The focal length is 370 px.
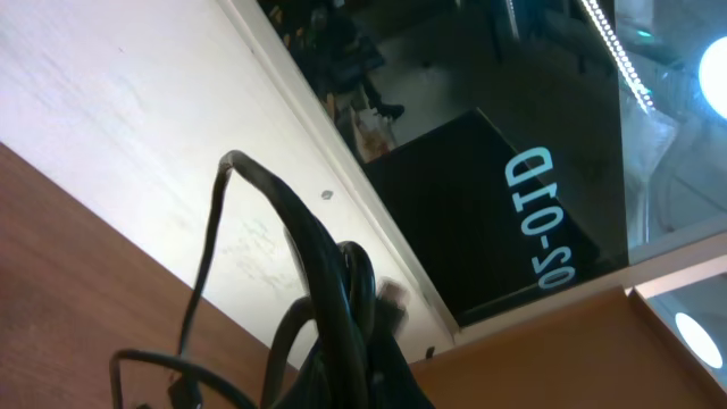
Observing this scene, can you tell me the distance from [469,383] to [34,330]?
0.810 meters

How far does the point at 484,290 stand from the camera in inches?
34.89

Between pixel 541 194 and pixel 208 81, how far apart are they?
611mm

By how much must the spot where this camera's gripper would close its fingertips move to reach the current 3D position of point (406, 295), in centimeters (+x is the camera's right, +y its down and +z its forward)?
(9.1, 16.0, 69.5)

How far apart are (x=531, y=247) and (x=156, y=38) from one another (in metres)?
0.770

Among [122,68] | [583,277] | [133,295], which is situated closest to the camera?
[122,68]

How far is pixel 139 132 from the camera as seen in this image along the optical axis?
506 mm

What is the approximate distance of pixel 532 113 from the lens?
0.602 meters

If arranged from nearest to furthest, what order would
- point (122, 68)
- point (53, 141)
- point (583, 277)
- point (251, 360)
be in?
point (122, 68) → point (53, 141) → point (251, 360) → point (583, 277)

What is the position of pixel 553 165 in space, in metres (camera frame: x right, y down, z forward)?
(0.346, -0.073, 0.670)

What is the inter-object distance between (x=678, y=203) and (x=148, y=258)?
42.49 inches

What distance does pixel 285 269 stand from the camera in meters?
0.697

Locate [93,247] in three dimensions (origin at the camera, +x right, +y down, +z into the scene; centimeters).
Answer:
(-40.8, 6.3, 55.0)

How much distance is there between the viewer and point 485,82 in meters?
0.564

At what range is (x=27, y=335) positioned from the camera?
1.402 ft

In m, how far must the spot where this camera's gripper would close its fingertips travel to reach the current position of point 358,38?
0.492

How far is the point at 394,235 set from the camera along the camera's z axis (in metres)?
0.721

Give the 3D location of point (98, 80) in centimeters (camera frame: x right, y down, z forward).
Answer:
(-33.5, -15.8, 46.0)

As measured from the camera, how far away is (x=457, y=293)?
2.912ft

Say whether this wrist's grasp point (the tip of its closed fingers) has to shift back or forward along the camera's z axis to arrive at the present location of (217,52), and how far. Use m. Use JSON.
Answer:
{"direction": "forward", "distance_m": 0.361}

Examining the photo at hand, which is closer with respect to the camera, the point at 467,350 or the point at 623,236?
the point at 623,236

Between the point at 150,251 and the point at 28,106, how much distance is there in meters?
0.273

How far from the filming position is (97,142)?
0.508 metres

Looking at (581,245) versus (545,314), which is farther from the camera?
(545,314)

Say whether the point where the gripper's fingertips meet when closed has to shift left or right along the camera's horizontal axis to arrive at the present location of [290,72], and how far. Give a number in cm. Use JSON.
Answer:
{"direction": "left", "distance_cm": 10.1}

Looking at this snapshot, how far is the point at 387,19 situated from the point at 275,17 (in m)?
0.150

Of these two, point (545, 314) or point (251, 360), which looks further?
point (545, 314)
